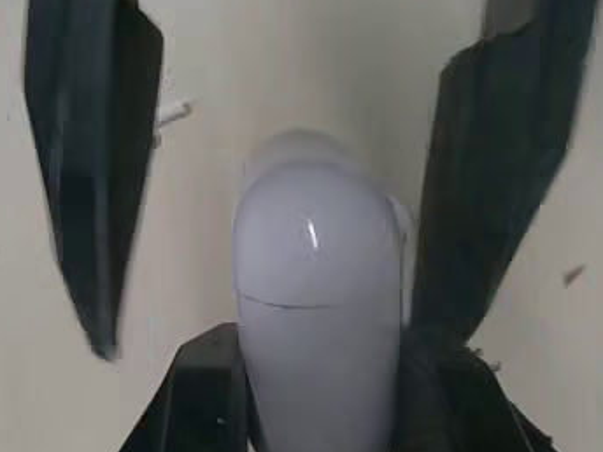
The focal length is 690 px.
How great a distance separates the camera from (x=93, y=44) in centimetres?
8.7

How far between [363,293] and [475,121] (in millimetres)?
31

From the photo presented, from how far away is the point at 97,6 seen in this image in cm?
8.7

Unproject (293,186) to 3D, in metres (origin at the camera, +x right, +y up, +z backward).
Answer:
(-0.001, 0.004, -0.082)

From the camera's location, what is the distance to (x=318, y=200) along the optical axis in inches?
3.16

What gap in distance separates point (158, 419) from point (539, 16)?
6.7cm

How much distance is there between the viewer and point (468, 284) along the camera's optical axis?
0.091m

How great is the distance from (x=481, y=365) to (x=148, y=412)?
38 mm

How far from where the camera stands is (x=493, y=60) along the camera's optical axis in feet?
0.307

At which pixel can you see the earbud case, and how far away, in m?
(318,305), 0.076 m

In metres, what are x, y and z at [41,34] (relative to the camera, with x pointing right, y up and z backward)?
(-0.033, 0.024, -0.088)

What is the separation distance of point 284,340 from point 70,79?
4.2cm

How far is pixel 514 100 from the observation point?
0.091m

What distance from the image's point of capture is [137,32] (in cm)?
9.6

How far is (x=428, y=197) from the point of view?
10.0 centimetres
